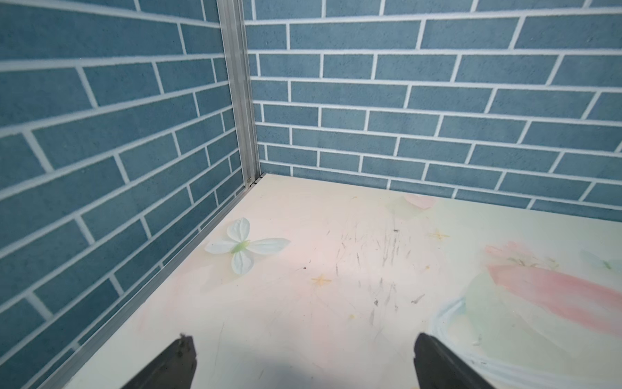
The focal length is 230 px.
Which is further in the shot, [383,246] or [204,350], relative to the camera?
[383,246]

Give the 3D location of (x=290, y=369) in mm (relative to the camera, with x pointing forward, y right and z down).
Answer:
(195, -18, 142)

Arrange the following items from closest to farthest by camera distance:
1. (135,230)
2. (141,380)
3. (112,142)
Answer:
(141,380) < (112,142) < (135,230)

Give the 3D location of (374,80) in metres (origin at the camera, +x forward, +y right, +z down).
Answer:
(0.426, 0.111, -0.186)

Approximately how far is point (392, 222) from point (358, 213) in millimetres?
54

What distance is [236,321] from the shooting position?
9.04 inches

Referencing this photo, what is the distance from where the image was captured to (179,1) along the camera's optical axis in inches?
13.15

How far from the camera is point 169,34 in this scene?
324 millimetres

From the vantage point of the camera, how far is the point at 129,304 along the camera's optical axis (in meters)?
0.244

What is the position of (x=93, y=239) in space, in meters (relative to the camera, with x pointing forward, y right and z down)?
(0.257, -0.249, 0.048)

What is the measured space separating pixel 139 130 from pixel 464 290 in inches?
17.13

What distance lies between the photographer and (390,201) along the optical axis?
0.417 metres

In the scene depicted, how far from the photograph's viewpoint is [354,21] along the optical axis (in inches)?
15.60

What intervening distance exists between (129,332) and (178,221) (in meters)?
0.185

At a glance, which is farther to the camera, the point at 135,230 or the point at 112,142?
the point at 135,230

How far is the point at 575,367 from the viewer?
0.667 ft

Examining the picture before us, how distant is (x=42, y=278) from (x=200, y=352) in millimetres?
172

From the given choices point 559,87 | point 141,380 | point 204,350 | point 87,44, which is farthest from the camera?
point 559,87

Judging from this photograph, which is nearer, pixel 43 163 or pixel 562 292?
pixel 43 163

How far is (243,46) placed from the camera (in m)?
0.449

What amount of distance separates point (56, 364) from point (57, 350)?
0.043 ft

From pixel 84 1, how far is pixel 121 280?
287mm

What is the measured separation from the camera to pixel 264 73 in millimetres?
474
